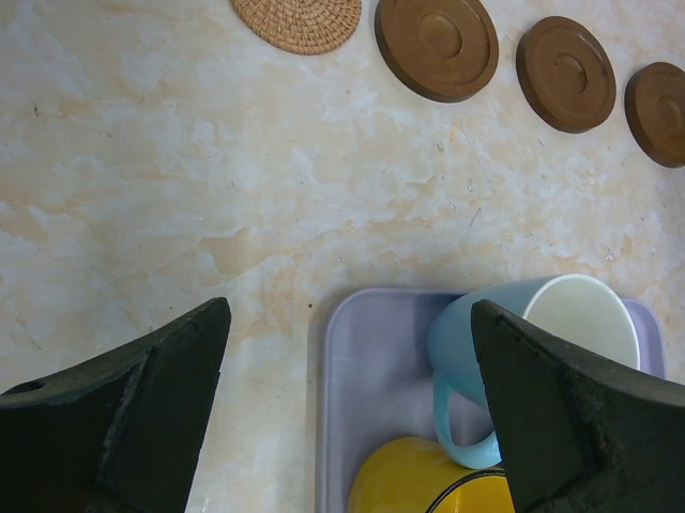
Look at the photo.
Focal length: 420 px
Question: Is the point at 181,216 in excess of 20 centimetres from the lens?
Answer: Yes

